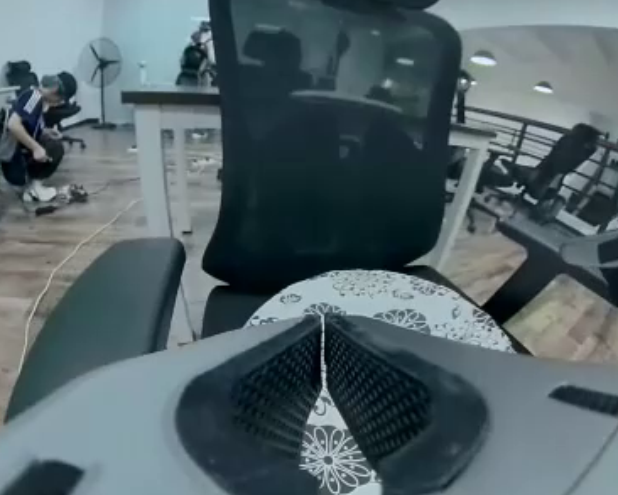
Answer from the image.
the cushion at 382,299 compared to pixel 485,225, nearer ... cushion at 382,299
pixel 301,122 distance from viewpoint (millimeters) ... 371
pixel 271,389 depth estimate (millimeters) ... 86
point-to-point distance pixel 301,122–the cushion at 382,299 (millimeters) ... 320
